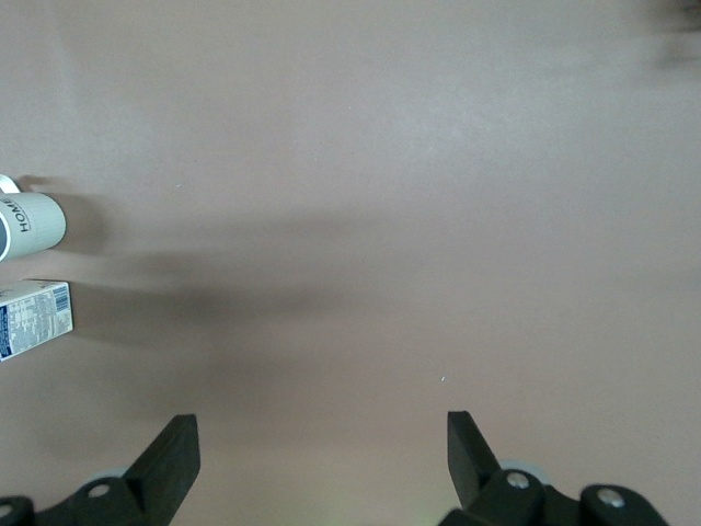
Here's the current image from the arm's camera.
Depth reading at point (104, 178) in millimeters? A rough figure will do. Number only. Answer: 560
How much distance separates the camera from point (147, 346) in millimeters? A rough figure will do. Number only. Answer: 614
What's the depth of point (191, 299) in this frame in millimeters? A rough figure will do. Number only. Answer: 593
Please determine how far apart point (104, 178) and point (191, 299) are. Use millimeters. A rough figure will do. Number only. Answer: 197
Is point (562, 387) at less than 800 millimetres from the camera? Yes or no? Answer: yes
depth of point (418, 439)
Use millimeters. A rough figure will do. Number only. Answer: 620
distance from camera to point (369, 498) in millimeters? A rough figure will do. Number only. Answer: 650
What depth would a depth sensor at the camera report for point (434, 118) in millimeters? A rough figure will do. Number only. Answer: 516
